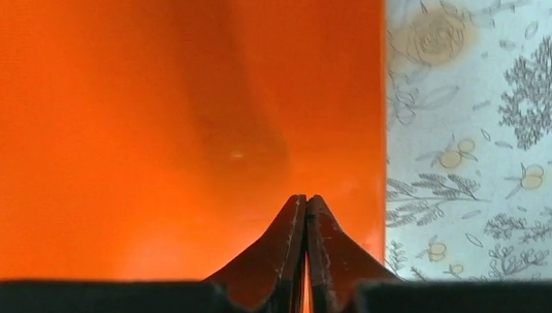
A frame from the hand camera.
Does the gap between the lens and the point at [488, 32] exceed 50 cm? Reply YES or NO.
NO
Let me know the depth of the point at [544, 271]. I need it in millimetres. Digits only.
260
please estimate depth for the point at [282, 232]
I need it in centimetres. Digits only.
10.8
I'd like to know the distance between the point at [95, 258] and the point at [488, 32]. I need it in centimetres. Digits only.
24.2
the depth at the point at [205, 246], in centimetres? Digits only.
25.4
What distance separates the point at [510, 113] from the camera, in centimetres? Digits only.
22.0
